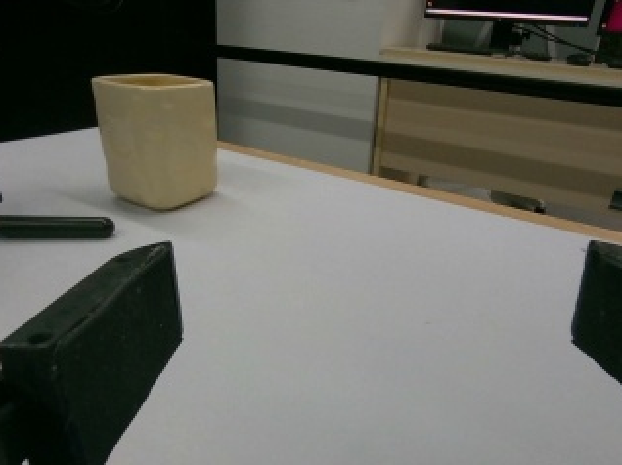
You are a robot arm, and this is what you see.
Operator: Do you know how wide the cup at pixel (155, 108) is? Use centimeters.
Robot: 9.8 cm
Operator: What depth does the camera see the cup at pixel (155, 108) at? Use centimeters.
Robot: 34.6 cm
